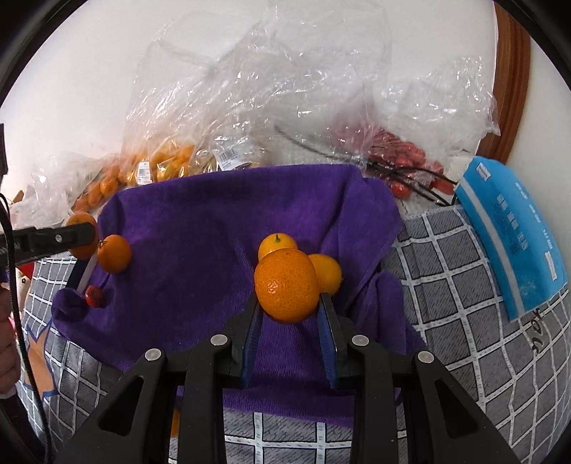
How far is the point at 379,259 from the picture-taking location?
0.460 feet

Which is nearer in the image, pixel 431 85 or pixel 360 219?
pixel 360 219

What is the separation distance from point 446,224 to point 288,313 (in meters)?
0.181

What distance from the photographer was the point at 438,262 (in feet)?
0.536

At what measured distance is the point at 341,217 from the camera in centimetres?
19.0

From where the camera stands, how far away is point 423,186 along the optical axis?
0.208m

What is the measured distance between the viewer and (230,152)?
0.239 meters

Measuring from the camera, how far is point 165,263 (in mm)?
194

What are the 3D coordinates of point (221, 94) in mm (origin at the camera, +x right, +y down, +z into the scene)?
(-85, -184, 218)

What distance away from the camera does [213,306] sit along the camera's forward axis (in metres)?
0.164

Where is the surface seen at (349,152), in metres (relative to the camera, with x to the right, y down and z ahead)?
(0.064, -0.097, 0.216)

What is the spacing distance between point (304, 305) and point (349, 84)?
173 millimetres

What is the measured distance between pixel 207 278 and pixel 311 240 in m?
0.096

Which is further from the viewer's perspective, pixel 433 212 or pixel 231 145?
pixel 231 145

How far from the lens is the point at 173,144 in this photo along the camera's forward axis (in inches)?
10.65

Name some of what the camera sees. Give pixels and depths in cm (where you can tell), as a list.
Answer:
- towel [214, 221]: 21.9 cm
- small red fruit [95, 296]
- blue packet [514, 235]
- grey checked cloth [464, 321]: 12.5 cm
- mandarin [114, 252]: 17.5 cm
- small kumquat [286, 283]: 9.9 cm

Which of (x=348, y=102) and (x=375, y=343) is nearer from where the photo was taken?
(x=375, y=343)

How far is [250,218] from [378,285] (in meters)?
0.137
